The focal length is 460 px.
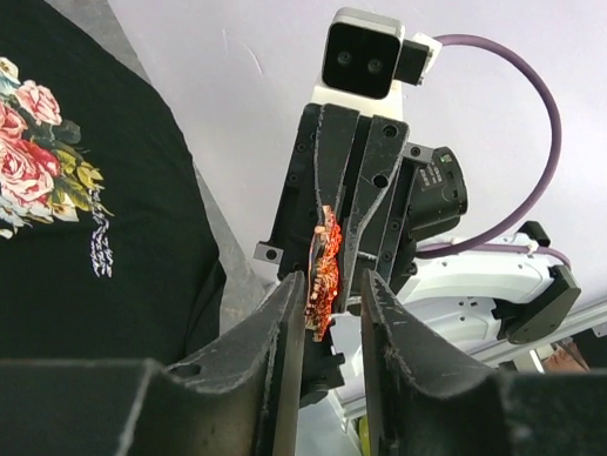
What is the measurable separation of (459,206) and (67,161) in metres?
0.40

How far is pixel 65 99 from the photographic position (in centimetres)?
54.3

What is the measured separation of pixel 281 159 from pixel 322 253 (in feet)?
2.16

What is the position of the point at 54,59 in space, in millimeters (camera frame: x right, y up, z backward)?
(-292, 198, -557)

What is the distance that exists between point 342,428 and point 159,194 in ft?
1.78

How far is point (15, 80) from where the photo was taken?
18.96 inches

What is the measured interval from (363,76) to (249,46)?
1.834ft

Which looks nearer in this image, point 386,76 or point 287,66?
point 386,76

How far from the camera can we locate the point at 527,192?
76.1 cm

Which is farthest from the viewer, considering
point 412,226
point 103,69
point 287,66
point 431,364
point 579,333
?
point 579,333

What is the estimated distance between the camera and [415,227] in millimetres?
343

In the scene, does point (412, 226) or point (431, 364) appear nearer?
point (431, 364)

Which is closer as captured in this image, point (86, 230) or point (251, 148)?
point (86, 230)

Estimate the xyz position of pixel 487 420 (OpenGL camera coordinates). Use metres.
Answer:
(0.016, -0.017, -0.039)

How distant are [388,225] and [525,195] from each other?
606mm

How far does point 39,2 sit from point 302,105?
1.265 feet

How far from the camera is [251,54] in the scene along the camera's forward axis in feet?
2.54

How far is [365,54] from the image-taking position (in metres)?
0.26

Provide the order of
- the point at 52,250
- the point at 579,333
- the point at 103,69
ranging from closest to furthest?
the point at 52,250 < the point at 103,69 < the point at 579,333

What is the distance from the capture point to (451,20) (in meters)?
0.71

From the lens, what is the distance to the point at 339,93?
0.923 ft

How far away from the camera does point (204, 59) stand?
2.590 feet

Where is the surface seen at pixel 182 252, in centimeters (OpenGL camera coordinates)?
(-16.0, -3.2, -62.3)
